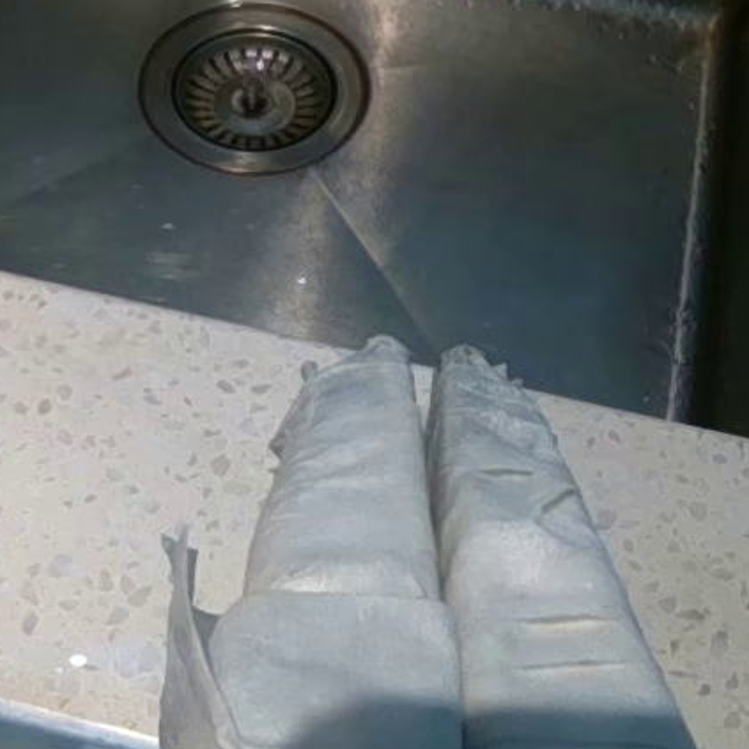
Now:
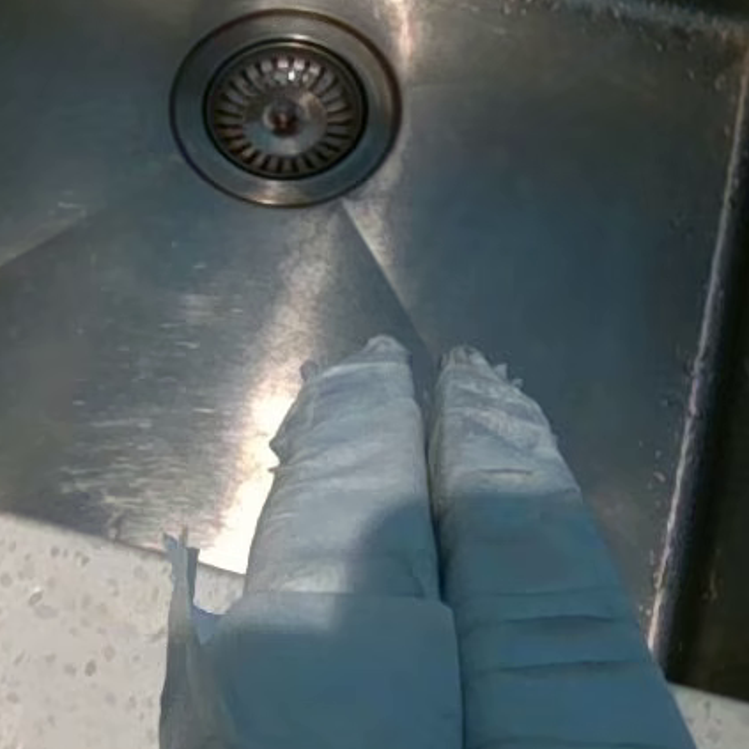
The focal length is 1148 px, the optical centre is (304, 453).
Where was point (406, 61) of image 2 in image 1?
[373, 48]
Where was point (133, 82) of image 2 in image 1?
[102, 63]
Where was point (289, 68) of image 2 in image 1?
[258, 56]
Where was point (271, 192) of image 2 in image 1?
[242, 161]
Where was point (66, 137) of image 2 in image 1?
[33, 111]
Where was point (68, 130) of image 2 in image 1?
[35, 104]
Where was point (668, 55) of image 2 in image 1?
[631, 44]
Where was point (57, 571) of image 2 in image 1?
[8, 314]
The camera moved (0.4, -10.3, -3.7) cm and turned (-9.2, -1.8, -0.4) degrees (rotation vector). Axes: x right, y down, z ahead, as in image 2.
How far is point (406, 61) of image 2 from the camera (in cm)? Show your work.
In image 1: (373, 48)
Lens distortion: small
Corrected for the turn = (373, 48) rotated by (9.2, 1.8, 0.4) degrees = (420, -174)
Shift in y = -174 - 61 = -235 px
Pixels from centre = -174 - 453 = -627 px
Depth = (focal length × move down - pixels from centre × move ahead) / shift = (1148 × (-10.3) - (-627) × (-3.7)) / (-235) = (-11824.4 - 2319.9) / (-235) = -14144.3 / (-235) = 60.2 cm
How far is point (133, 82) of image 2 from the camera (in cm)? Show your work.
In image 1: (102, 63)
Lens distortion: small
Corrected for the turn = (102, 63) rotated by (9.2, 1.8, 0.4) degrees = (130, -155)
Shift in y = -155 - 82 = -237 px
Pixels from centre = -155 - 453 = -608 px
Depth = (focal length × move down - pixels from centre × move ahead) / shift = (1148 × (-10.3) - (-608) × (-3.7)) / (-237) = (-11824.4 - 2249.6) / (-237) = -14074 / (-237) = 59.4 cm
